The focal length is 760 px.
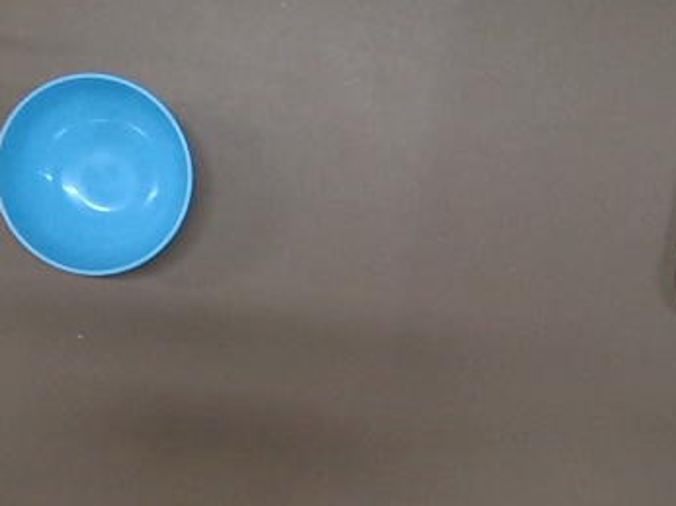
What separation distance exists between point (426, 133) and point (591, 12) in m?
0.143

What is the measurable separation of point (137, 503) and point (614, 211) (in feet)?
1.395

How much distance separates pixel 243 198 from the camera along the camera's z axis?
559mm

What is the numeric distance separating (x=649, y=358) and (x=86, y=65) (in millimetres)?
474

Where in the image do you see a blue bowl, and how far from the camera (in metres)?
(92, 176), 0.530 metres

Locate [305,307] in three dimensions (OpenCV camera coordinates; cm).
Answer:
(-2.5, 4.1, 57.1)

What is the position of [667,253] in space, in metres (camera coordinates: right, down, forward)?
(0.243, 0.001, 0.591)

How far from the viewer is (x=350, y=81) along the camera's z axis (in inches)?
21.94

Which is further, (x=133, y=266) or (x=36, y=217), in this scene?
(x=133, y=266)

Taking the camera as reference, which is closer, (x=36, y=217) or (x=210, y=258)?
(x=36, y=217)

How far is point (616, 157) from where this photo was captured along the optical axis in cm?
58.0

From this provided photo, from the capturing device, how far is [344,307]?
1.882 ft

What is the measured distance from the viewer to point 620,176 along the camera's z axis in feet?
1.910

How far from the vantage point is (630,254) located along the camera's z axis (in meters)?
0.589

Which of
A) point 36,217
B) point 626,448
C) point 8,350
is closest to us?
point 36,217

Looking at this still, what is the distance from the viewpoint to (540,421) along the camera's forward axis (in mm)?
596

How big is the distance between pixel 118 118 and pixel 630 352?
0.418 meters

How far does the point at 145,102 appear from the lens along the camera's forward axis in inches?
19.71
